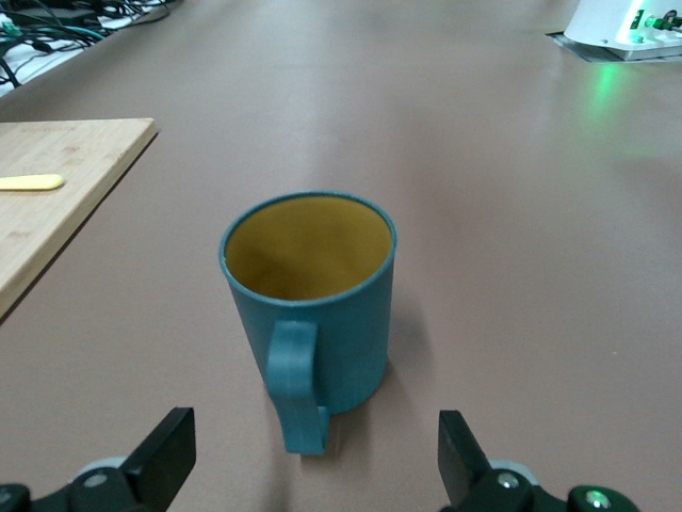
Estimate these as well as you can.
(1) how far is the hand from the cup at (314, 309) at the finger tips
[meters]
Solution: about 0.043 m
